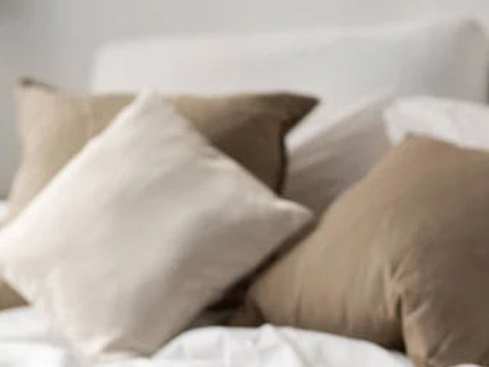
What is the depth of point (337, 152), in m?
2.510
